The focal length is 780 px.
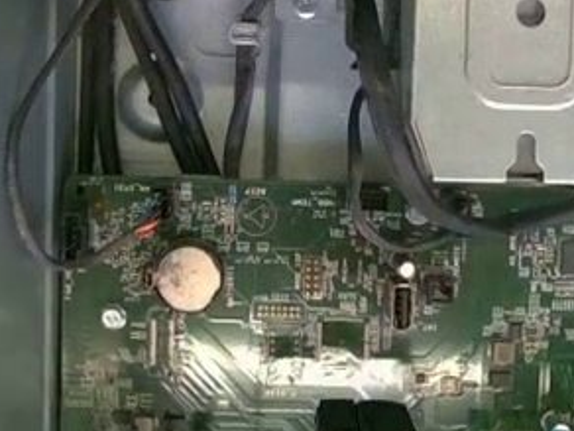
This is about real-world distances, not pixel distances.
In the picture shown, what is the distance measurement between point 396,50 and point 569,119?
41 mm

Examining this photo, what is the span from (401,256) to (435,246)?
0.037ft

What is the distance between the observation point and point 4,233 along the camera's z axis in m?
0.208

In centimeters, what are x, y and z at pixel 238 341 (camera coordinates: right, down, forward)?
(-1.5, 4.0, 25.5)

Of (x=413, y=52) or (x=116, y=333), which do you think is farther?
(x=116, y=333)

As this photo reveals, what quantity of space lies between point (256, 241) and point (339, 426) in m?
0.115

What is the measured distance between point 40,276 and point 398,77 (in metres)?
0.128

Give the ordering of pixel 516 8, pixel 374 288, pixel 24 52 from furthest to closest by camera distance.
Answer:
1. pixel 374 288
2. pixel 24 52
3. pixel 516 8

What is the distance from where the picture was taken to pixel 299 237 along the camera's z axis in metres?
0.250

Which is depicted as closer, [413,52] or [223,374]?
[413,52]

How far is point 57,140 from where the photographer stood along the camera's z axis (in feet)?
0.797

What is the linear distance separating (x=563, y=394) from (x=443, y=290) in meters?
0.053

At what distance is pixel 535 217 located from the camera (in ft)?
0.778

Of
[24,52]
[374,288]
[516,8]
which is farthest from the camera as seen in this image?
[374,288]

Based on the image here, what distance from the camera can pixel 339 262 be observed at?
25.2cm

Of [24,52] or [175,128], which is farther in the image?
[175,128]

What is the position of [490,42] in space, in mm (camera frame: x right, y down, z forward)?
(43, -36, 160)

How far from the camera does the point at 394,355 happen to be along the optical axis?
10.08 inches

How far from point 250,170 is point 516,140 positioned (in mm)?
116

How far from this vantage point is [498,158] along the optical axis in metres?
0.164

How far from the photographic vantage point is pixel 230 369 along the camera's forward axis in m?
0.257

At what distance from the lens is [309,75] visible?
0.843ft

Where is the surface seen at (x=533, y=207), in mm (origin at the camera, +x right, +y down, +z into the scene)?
(77, -3, 243)
